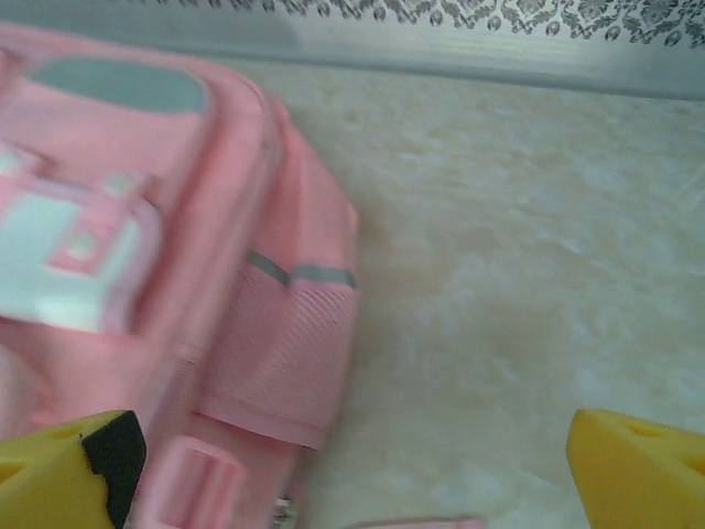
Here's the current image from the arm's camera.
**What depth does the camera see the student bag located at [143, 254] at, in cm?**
18.6 cm

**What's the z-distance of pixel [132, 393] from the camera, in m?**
0.167 m

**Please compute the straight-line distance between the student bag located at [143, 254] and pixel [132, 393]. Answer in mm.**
59 mm

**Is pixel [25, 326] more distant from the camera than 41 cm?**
no

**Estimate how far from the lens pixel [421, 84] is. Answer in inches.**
17.7 in

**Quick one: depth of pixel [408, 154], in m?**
0.385 m

